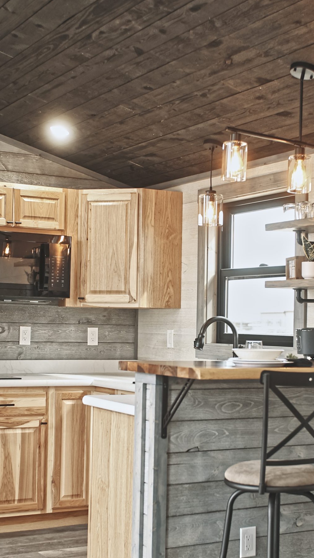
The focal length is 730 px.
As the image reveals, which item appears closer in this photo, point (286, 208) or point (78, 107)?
point (286, 208)

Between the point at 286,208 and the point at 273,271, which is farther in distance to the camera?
the point at 273,271

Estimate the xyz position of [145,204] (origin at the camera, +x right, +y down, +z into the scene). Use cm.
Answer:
(-7, -49, 478)

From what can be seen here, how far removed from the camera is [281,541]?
2.87m

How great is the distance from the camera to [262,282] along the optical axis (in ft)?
14.4

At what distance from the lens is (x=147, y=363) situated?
263 cm

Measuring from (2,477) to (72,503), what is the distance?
1.53ft

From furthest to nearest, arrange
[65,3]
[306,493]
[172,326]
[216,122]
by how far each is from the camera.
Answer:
[172,326], [216,122], [65,3], [306,493]

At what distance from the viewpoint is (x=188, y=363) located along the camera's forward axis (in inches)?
109

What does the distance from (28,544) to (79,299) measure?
1.57m

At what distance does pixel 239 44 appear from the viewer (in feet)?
10.1

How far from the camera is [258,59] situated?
3.15m

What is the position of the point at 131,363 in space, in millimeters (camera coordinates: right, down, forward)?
(-92, 311, 2667)

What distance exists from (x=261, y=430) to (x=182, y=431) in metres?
0.34

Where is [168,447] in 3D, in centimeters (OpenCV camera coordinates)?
(4, 62, 266)

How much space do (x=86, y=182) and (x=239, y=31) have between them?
239cm

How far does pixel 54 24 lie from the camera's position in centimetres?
335

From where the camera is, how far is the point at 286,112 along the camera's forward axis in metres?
3.56

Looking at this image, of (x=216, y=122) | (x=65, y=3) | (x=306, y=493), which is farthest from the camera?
(x=216, y=122)

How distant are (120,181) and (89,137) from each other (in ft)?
2.48

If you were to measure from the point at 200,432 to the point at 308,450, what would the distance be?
529 millimetres

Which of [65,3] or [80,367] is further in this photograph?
[80,367]

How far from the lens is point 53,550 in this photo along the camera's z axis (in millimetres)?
3835
